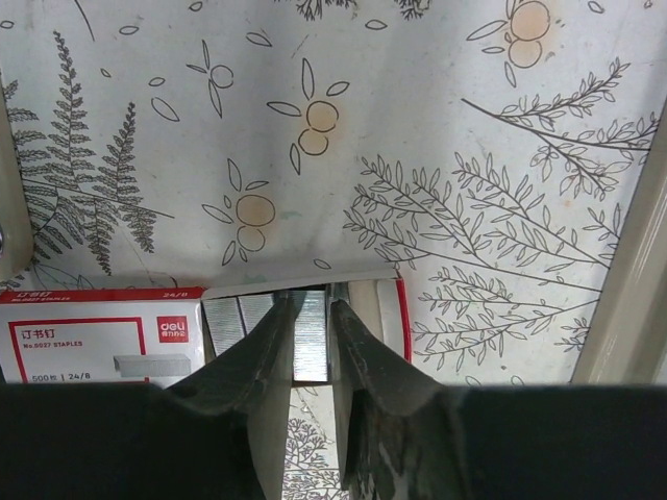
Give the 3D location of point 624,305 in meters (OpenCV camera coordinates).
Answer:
(0.091, 0.017, 0.143)

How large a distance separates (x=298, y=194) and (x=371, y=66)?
0.142 feet

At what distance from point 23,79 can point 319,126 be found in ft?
0.30

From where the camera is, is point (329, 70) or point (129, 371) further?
point (129, 371)

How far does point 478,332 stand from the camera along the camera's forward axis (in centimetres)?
15.8

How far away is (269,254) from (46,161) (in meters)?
0.08

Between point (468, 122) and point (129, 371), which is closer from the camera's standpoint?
point (468, 122)

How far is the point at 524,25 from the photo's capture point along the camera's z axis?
122 mm

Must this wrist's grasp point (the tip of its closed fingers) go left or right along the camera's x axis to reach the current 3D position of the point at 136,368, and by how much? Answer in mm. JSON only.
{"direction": "left", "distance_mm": 61}

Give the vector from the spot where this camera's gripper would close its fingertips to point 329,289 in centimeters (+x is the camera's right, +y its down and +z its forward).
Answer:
(0.6, -0.7, 0.2)

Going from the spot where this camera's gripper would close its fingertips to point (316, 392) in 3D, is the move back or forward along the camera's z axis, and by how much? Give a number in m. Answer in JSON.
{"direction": "forward", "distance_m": 0.023}

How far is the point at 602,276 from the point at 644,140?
0.04m

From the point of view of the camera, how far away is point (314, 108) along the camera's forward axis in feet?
0.44

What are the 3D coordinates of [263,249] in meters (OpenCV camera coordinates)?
(-0.024, 0.000, 0.151)

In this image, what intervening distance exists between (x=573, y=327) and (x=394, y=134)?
0.09 meters

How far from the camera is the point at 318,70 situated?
12.9 centimetres

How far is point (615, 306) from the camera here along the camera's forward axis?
145 millimetres

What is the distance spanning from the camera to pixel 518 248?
14.6cm

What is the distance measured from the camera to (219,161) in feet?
0.46

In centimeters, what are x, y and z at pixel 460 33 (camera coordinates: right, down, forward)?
(3.4, -5.9, 12.4)

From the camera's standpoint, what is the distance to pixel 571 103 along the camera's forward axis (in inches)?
5.08

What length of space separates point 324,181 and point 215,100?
0.134ft

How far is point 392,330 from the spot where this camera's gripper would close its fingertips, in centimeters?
2.8

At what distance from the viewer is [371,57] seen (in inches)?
5.00
